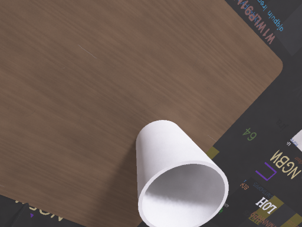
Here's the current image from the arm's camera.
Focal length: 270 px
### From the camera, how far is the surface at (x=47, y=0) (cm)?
20.0 cm

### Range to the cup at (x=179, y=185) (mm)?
255 mm

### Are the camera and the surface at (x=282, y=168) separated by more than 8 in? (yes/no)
yes

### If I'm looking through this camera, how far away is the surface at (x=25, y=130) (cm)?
24.2 cm

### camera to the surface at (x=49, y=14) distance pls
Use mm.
205 mm

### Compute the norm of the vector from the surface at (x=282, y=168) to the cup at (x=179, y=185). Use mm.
158 mm

